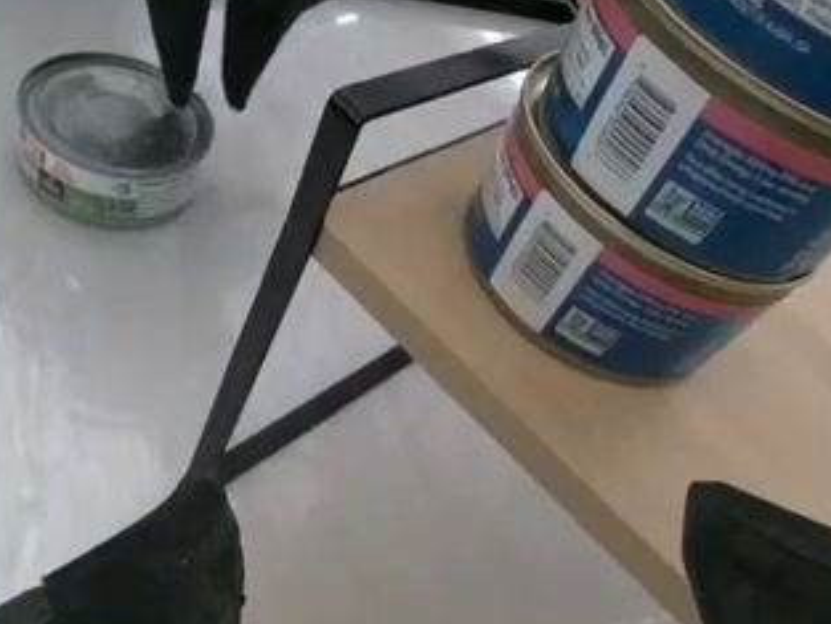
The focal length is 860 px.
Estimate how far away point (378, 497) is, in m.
0.36
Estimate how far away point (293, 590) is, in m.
0.32
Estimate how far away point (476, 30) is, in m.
0.65
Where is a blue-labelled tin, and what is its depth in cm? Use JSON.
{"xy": [744, 179], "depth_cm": 17.1}
